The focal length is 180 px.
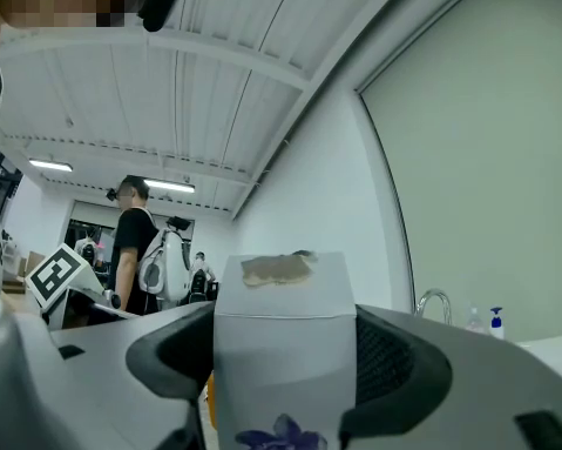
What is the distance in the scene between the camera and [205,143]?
232.6 cm

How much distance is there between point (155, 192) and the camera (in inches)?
141.86

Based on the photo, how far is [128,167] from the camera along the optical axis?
2.637 m

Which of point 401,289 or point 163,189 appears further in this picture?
point 163,189

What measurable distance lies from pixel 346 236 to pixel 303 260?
38.75 inches

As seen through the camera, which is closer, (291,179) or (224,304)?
(224,304)

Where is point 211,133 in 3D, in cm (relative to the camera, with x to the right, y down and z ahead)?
(-94.1, -122.8, 214.6)

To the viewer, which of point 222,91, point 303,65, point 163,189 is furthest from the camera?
point 163,189

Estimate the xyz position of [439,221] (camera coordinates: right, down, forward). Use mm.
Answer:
(740, -11, 663)

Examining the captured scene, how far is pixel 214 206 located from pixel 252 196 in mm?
1541

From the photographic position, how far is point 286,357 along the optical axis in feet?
0.226

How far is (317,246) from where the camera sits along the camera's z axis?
1.258 m

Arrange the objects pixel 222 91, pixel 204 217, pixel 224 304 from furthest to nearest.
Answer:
pixel 204 217 > pixel 222 91 > pixel 224 304

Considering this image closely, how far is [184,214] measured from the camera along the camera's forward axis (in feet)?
13.371

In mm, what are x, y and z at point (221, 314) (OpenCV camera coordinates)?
(-27, 40, 73)

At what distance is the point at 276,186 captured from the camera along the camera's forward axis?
2244 millimetres

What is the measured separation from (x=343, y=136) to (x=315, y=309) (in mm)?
1330

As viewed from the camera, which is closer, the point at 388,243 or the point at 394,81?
the point at 388,243

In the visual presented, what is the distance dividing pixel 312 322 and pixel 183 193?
431.8 centimetres

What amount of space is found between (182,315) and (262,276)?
0.041m

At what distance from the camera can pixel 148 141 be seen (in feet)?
7.066

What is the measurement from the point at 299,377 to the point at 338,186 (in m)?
1.183

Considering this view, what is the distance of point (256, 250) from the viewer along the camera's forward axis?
2.565 meters
